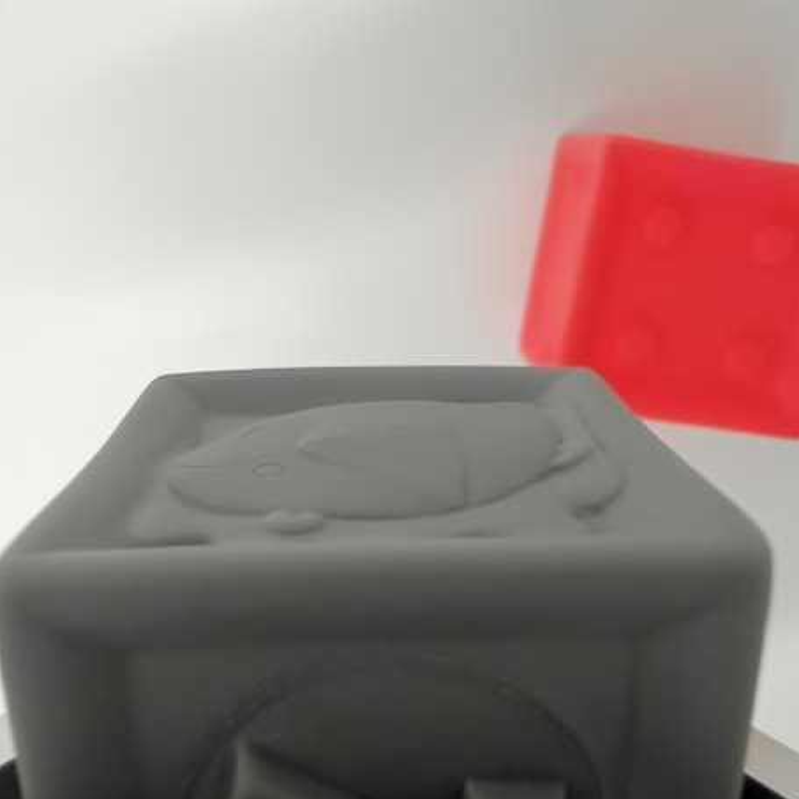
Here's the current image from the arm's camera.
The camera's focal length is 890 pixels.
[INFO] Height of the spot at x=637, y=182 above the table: 5.0 cm
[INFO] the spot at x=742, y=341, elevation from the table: 5.2 cm
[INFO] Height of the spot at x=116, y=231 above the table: 0.0 cm
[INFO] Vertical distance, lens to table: 23.3 cm
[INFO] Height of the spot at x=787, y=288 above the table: 5.1 cm
